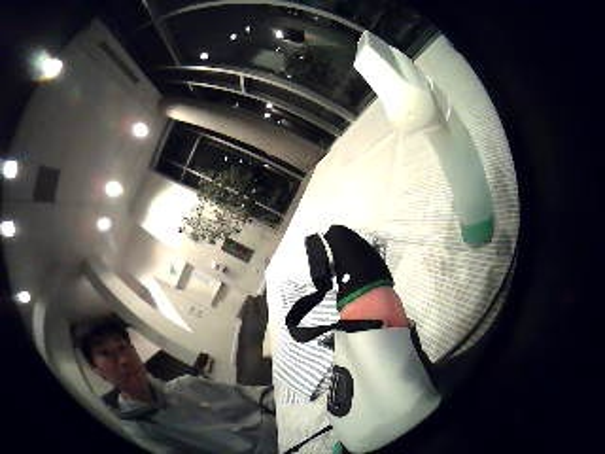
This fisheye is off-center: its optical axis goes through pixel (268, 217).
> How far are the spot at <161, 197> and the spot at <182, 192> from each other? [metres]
Approximately 0.571 m.
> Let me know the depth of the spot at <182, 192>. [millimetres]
Approximately 2956 mm.
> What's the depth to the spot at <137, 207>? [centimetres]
Approximately 283.3 cm.
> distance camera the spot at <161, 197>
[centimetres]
Approximately 290.6 cm.
